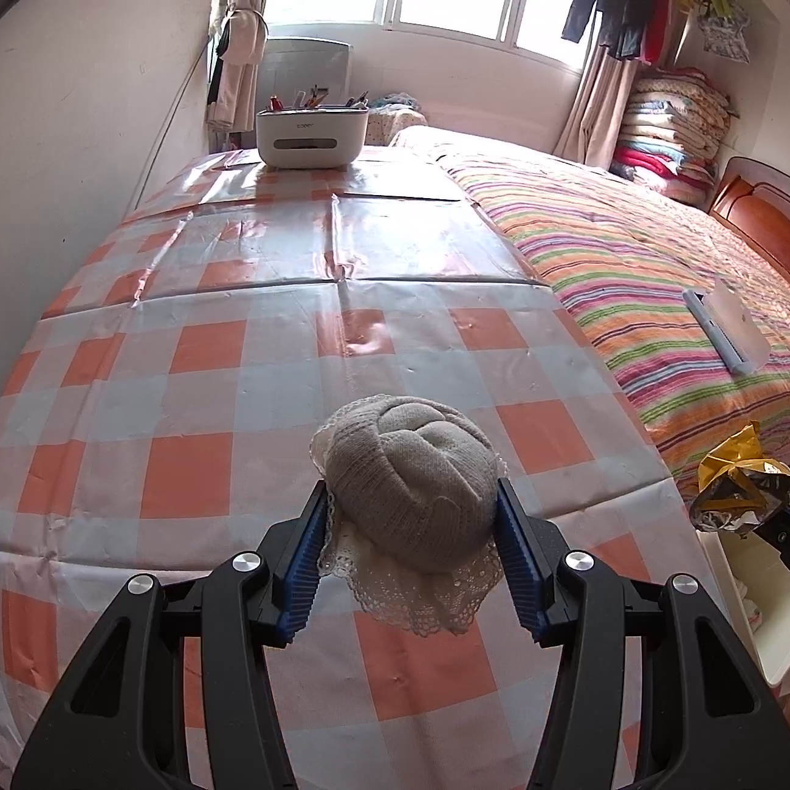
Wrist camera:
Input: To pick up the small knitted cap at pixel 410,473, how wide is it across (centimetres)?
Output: 5
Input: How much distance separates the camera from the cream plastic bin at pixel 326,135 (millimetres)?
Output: 516
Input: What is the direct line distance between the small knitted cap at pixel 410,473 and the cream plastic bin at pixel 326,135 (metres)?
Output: 0.65
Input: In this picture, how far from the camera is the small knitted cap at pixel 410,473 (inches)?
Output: 4
